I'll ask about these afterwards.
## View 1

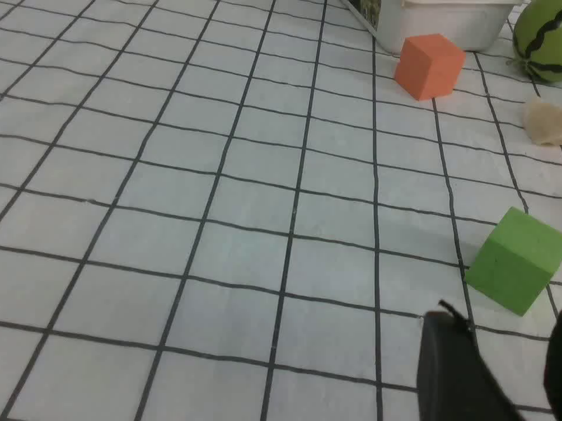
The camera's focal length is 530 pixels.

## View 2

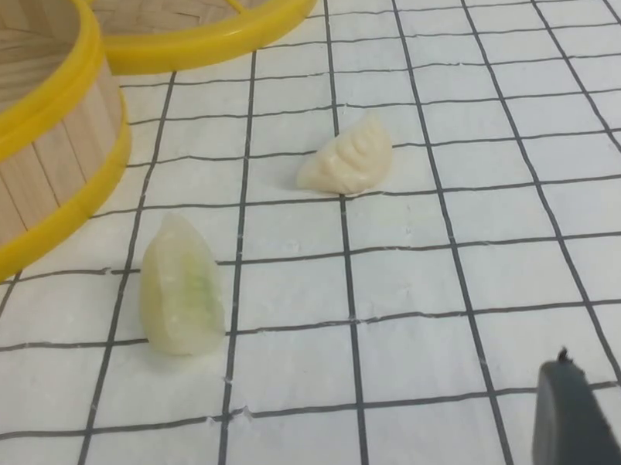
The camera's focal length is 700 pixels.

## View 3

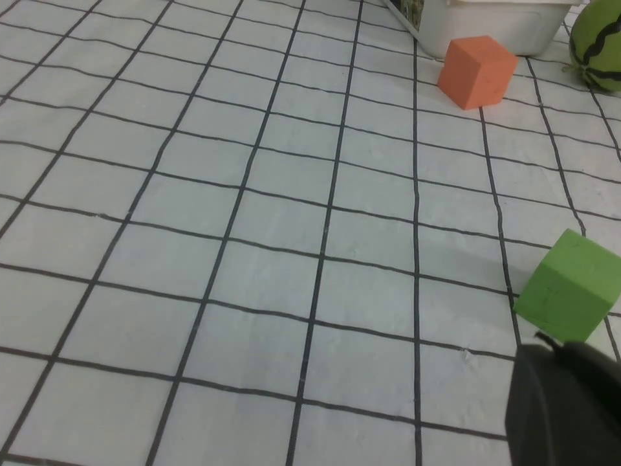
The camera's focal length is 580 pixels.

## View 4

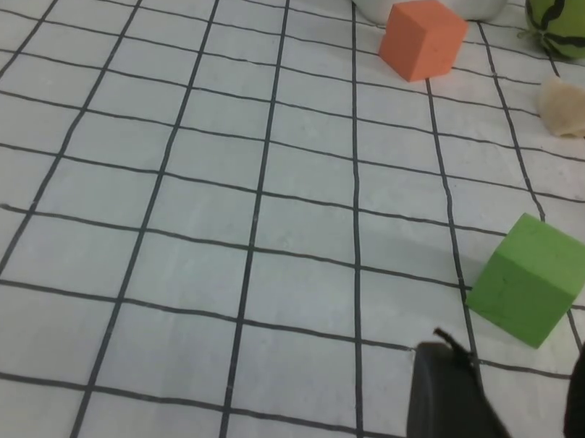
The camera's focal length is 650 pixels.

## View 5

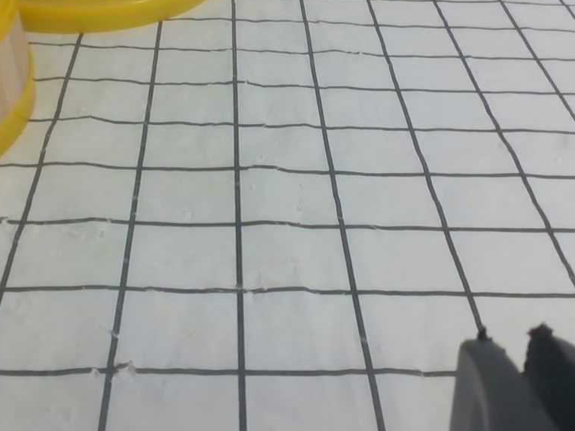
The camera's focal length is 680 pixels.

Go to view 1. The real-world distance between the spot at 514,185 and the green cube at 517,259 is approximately 10.9 cm.
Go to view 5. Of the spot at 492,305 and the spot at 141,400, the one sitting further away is the spot at 492,305.
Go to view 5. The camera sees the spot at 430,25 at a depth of 48.0 cm.
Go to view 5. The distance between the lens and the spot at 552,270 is 31.0 cm.
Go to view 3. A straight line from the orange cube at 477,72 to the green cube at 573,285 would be 18.1 cm long.
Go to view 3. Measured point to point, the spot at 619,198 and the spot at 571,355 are 29.3 cm apart.
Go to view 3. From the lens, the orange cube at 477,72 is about 37.8 cm away.
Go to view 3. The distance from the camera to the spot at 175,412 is 21.5 cm.
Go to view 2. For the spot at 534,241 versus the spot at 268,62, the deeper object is the spot at 268,62.
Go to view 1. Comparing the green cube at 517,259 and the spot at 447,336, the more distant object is the green cube at 517,259.
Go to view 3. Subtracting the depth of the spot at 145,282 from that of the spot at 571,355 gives -14.9 cm.
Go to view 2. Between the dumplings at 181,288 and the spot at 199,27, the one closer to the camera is the dumplings at 181,288.
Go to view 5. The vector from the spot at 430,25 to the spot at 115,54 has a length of 21.5 cm.
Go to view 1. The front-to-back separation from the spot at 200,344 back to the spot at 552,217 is 9.6 cm.
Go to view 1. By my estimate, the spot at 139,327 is 23.1 cm from the camera.
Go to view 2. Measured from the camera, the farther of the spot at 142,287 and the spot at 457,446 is the spot at 142,287.
